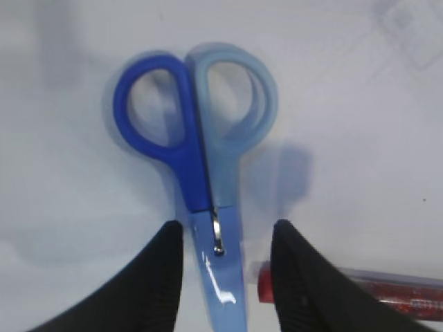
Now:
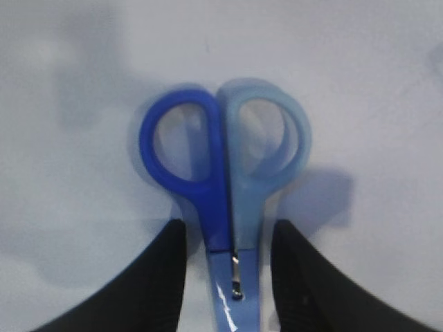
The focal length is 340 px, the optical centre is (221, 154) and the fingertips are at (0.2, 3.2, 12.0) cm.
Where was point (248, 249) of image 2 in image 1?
[226, 206]
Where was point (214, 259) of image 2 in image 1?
[195, 219]
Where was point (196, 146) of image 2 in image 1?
[169, 113]
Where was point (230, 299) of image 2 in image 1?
[213, 256]
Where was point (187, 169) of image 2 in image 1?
[163, 136]
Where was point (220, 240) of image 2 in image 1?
[199, 200]
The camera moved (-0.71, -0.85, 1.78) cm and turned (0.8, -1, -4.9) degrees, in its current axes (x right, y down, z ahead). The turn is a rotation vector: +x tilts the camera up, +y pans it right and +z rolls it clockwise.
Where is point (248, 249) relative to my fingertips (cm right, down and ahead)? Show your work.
Same point in image 1: (226, 206)
Lens distortion: small
With the camera's turn undone = (226, 206) rotated by (-0.8, 1, 4.9) degrees = (227, 211)
Shift in y = 211 − 249 = -38 px
Pixels from centre = 211 − 154 = 57 px
Depth = (focal length × move down − pixels from centre × move ahead) ÷ shift = (340 × (-0.85) − 57 × 1.78) ÷ (-38) = (-289 − 101.46) ÷ (-38) = -390.46 ÷ (-38) = 10.3 cm
Right of the camera = (x − centre x) × depth ÷ focal length = (248 − 221) × 10.3 ÷ 340 = 0.8 cm
Down from the camera = (y − centre y) × depth ÷ focal length = (249 − 154) × 10.3 ÷ 340 = 2.9 cm
From the fingertips = (right, down, depth) − fingertips = (0.8, 2.9, 10.3) − (0.2, 3.2, 12.0) = (0.6, -0.3, -1.7) cm
Is that point where the fingertips would close? yes
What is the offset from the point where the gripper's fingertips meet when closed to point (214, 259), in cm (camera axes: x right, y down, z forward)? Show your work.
Same point in image 1: (195, 219)
Lens distortion: small
With the camera's turn undone = (195, 219) rotated by (-0.8, 1, 4.9) degrees = (195, 222)
Shift in y = 222 − 259 = -37 px
Pixels from centre = 222 − 154 = 68 px
Depth = (focal length × move down − pixels from centre × move ahead) ÷ shift = (340 × (-0.85) − 68 × 1.78) ÷ (-37) = (-289 − 121.04) ÷ (-37) = -410.04 ÷ (-37) = 11.1 cm
Right of the camera = (x − centre x) × depth ÷ focal length = (214 − 221) × 11.1 ÷ 340 = -0.2 cm
Down from the camera = (y − centre y) × depth ÷ focal length = (259 − 154) × 11.1 ÷ 340 = 3.4 cm
From the fingertips = (right, down, depth) − fingertips = (-0.2, 3.4, 11.1) − (0.2, 3.2, 12.0) = (-0.4, 0.2, -0.9) cm
Is that point where the fingertips would close? yes
